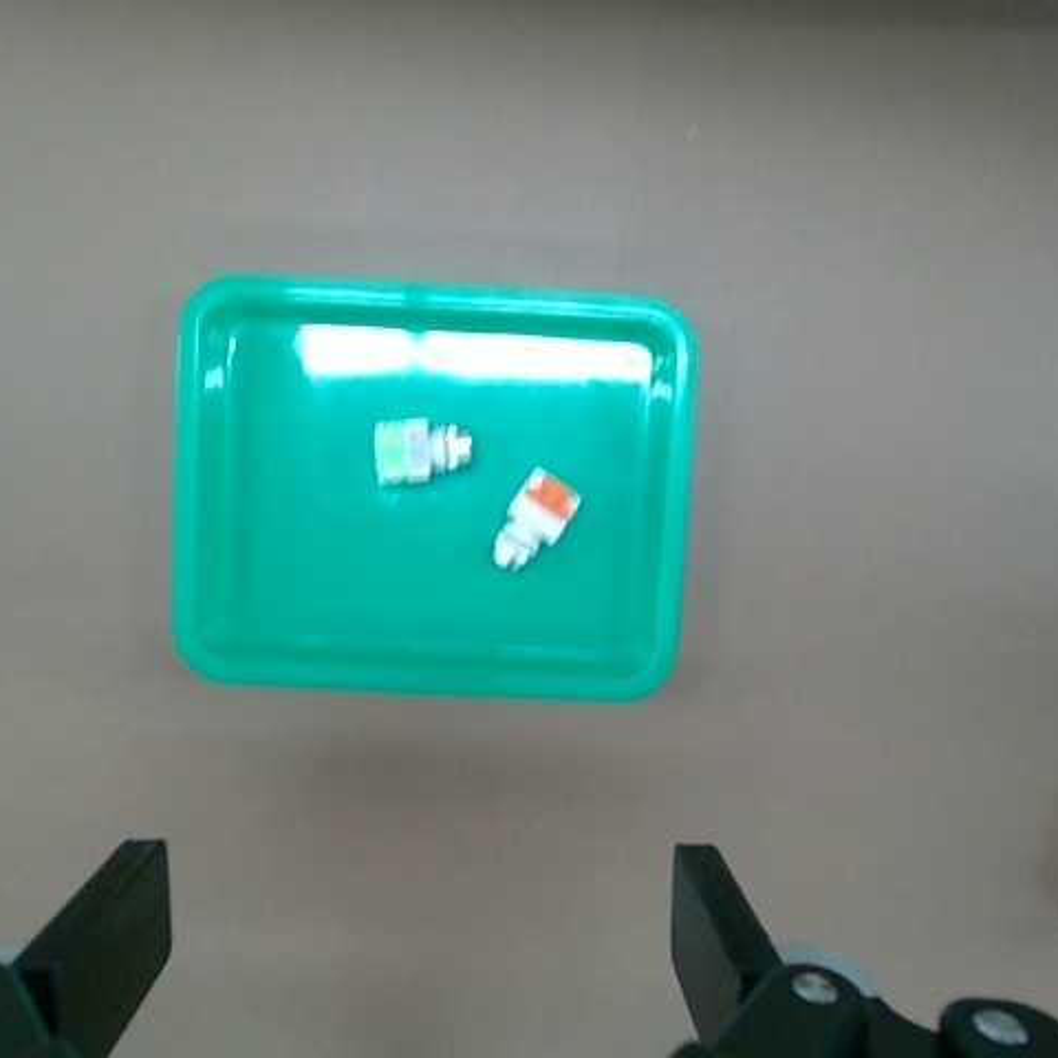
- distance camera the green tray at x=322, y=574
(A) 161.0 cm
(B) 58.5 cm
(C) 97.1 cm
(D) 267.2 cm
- (B)
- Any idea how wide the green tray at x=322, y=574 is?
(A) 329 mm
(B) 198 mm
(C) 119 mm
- (A)
